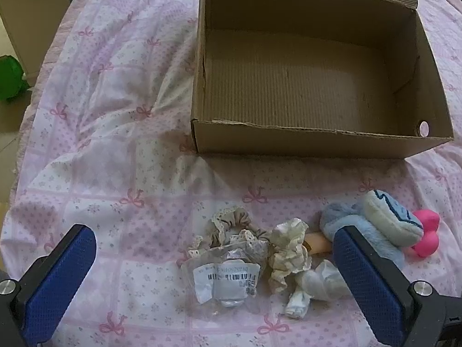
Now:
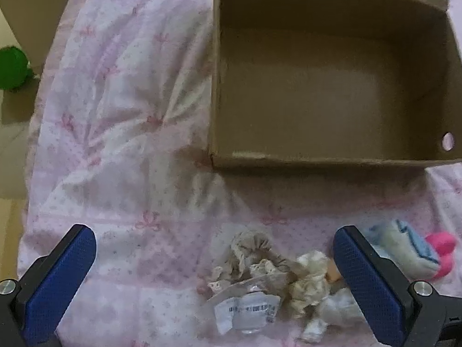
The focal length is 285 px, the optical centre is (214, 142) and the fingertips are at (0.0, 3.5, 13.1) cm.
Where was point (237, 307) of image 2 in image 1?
[217, 274]
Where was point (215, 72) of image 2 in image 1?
[199, 65]
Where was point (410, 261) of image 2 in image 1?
[390, 225]
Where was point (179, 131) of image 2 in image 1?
[165, 119]
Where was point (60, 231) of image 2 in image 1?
[47, 205]
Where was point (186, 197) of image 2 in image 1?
[170, 175]
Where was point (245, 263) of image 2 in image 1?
[225, 235]
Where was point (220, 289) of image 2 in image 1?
[199, 255]
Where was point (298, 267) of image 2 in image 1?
[278, 236]
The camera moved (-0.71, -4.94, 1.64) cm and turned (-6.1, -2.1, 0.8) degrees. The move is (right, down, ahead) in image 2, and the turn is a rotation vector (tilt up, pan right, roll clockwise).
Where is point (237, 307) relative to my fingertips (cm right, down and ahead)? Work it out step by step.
Same point in image 1: (217, 274)
Lens distortion: too large to triangulate
Estimated depth ≈ 19.6 cm
Right of the camera ≈ 1.8 cm
Down from the camera ≈ 12.8 cm
Offset = (right, down, depth) - fingertips = (1.8, 12.8, 19.6) - (0.0, 3.5, 13.1) = (1.8, 9.3, 6.5) cm
Between the fingers? no
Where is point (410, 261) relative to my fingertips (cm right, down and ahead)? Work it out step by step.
Same point in image 1: (390, 225)
Lens distortion: too large to triangulate
Estimated depth ≈ 16.8 cm
Right of the camera ≈ 15.1 cm
Down from the camera ≈ 9.2 cm
Offset = (right, down, depth) - fingertips = (15.1, 9.2, 16.8) - (0.0, 3.5, 13.1) = (15.1, 5.7, 3.7) cm
Between the fingers? no
